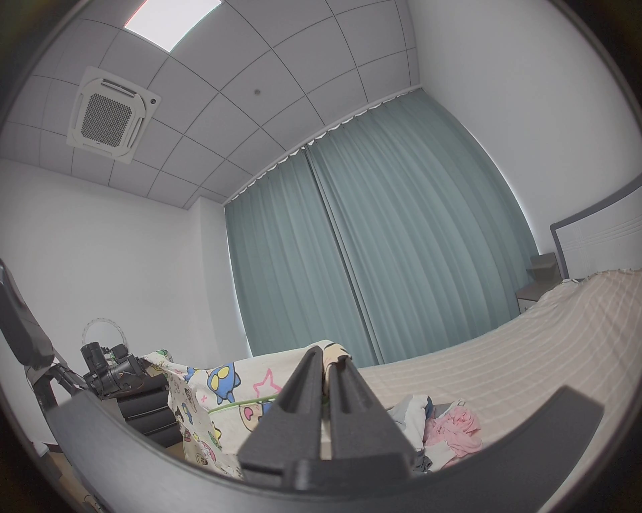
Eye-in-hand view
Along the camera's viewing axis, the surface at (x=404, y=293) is 1.35 m out.
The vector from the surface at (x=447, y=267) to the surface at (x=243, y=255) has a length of 2.34 m.
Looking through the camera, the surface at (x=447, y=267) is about 1.22 m away.
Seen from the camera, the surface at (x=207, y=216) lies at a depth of 2.24 m.
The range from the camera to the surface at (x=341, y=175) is 1.73 m.
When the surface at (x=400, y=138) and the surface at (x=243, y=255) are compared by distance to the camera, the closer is the surface at (x=400, y=138).
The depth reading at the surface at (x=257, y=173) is 2.26 m.
